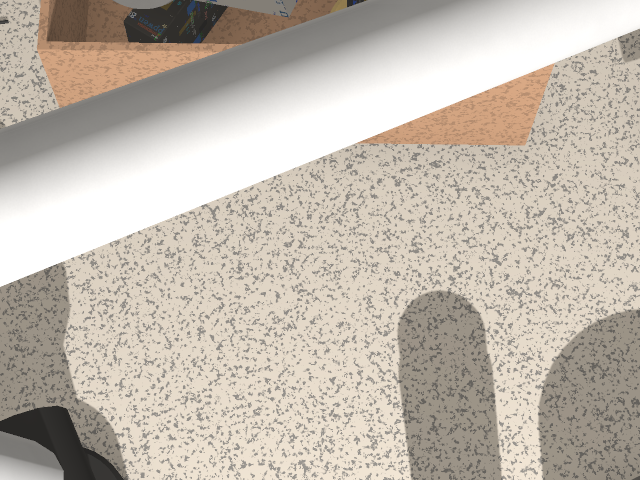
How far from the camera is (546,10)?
2.370ft

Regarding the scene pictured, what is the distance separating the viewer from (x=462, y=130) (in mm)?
1218

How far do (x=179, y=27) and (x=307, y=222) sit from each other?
0.190 metres

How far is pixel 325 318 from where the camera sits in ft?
3.926

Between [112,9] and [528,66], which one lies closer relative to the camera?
[528,66]

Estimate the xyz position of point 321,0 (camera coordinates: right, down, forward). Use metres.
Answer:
(0.001, -0.207, 1.286)

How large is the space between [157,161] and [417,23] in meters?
0.149

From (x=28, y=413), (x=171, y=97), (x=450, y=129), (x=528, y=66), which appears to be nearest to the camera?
(x=171, y=97)

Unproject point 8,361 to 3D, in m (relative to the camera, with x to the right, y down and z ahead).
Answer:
(-0.248, 0.097, 1.183)

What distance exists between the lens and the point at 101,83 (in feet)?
3.738

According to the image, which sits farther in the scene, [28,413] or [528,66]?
[28,413]

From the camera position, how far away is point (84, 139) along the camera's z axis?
2.005ft

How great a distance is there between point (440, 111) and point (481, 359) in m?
0.200

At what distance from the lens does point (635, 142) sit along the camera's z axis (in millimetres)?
1248

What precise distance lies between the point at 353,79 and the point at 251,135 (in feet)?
0.190

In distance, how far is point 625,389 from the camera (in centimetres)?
117.9

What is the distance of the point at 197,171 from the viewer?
0.634 meters

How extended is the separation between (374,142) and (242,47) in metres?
0.581

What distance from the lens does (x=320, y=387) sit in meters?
1.178

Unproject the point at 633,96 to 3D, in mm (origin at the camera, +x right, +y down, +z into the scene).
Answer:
(266, -122, 1262)

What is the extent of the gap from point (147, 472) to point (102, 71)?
311 millimetres

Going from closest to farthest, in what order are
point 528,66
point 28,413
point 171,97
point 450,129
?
point 171,97
point 528,66
point 28,413
point 450,129
